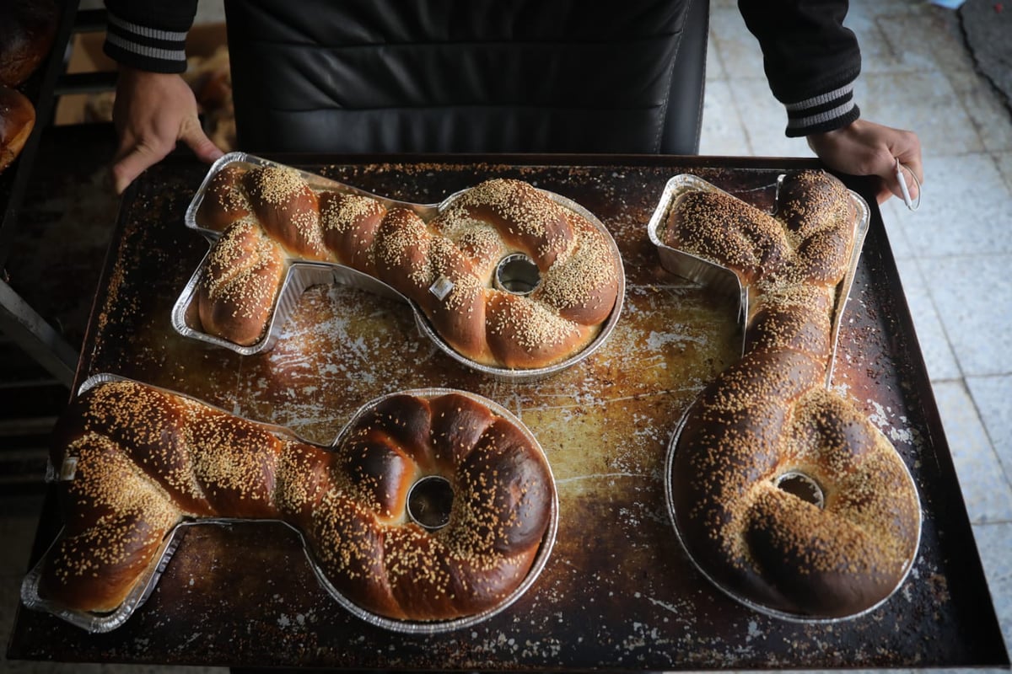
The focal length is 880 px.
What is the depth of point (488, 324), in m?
0.82
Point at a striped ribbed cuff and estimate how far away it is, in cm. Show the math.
Location: (145, 46)
Opposite edges: (105, 34), (185, 57)
Size in pixels = √((185 − 105)² + (57 − 34)²) = 83 px
Actual size ≈ 9.0 cm
Depth = focal length × actual size / size in pixels = 880 × 9.0 / 83 = 95.4 cm
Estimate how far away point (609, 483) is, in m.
0.81
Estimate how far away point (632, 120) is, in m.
1.02
